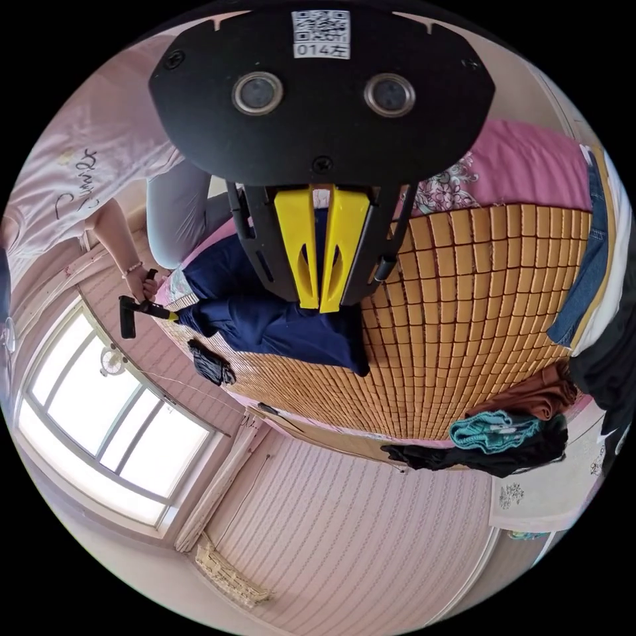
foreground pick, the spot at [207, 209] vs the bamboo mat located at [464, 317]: the bamboo mat located at [464, 317]
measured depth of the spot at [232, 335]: 0.598 m
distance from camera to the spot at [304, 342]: 0.468 m
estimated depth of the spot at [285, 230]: 0.072 m
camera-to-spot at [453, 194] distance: 0.169 m
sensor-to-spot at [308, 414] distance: 1.035 m
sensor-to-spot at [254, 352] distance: 0.701 m
